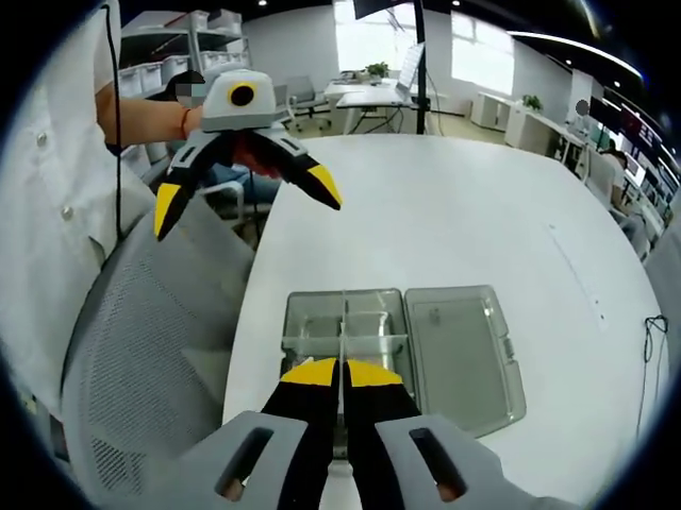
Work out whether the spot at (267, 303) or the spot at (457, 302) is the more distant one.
The spot at (267, 303)
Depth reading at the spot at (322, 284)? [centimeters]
29 centimeters
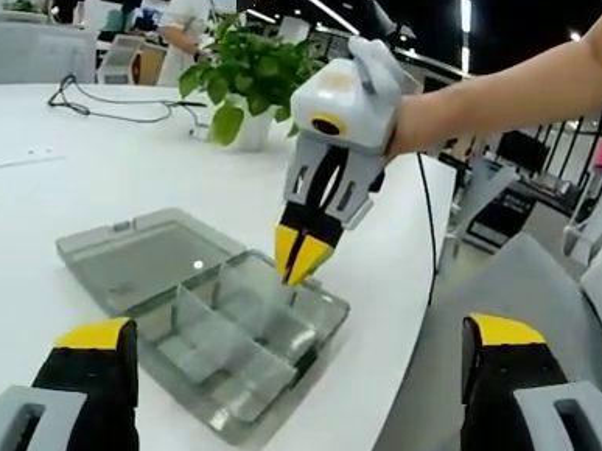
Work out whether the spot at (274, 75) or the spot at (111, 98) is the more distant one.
The spot at (111, 98)
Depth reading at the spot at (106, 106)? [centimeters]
74 centimeters
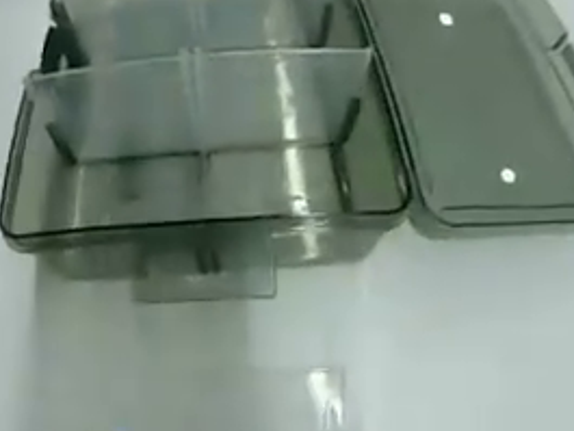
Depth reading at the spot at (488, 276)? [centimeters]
16 centimeters
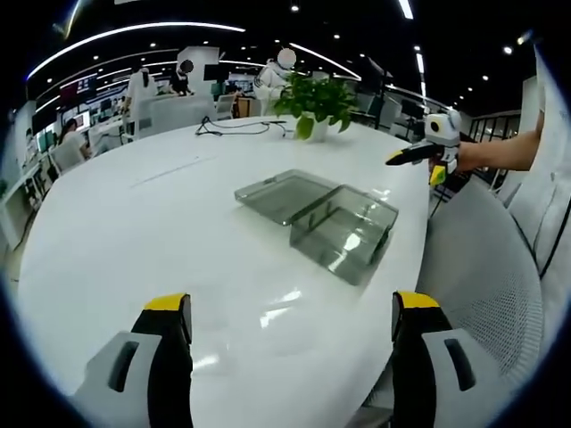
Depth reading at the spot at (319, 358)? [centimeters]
14 centimeters
